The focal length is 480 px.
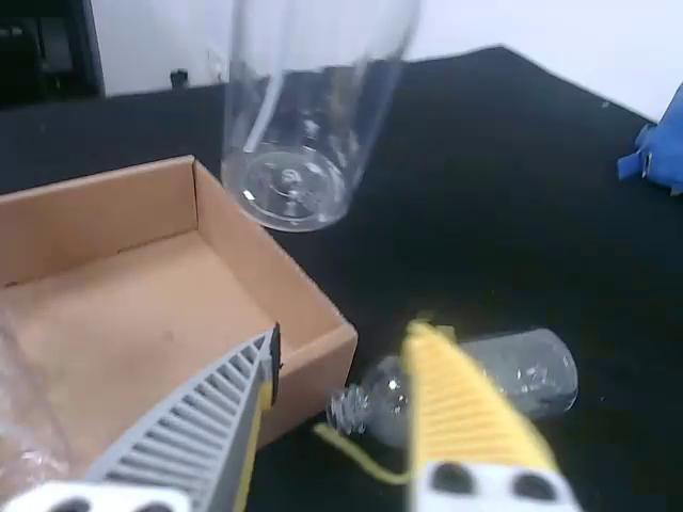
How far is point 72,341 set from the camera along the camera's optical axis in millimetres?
241

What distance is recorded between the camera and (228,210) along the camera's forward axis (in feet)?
0.891

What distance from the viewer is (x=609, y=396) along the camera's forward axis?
0.866 ft

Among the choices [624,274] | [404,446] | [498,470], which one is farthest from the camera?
[624,274]

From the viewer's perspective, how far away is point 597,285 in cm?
32.9

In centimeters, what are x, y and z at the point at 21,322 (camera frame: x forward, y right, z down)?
(24.5, -15.4, 3.7)

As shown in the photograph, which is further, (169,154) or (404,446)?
(169,154)

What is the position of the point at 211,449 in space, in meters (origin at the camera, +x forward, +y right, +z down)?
(0.089, -0.021, 0.037)

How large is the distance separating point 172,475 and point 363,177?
0.325 meters

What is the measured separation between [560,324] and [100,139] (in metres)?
0.355

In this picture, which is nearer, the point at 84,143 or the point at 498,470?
the point at 498,470

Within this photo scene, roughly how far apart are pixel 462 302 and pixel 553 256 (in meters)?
0.094

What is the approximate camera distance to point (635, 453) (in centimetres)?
24.1

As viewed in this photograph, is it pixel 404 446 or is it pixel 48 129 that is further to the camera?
pixel 48 129

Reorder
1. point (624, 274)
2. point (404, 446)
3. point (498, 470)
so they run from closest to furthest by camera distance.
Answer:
point (498, 470)
point (404, 446)
point (624, 274)

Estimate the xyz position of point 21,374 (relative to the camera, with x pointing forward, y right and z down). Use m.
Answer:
(0.225, -0.142, 0.058)

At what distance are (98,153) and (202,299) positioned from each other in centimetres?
17.2

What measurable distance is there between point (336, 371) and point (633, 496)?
150 mm

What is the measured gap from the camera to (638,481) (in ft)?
0.752

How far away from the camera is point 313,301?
231 mm

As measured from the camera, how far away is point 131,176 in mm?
267

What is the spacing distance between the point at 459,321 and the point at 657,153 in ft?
1.003

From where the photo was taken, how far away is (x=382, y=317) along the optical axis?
0.280 meters
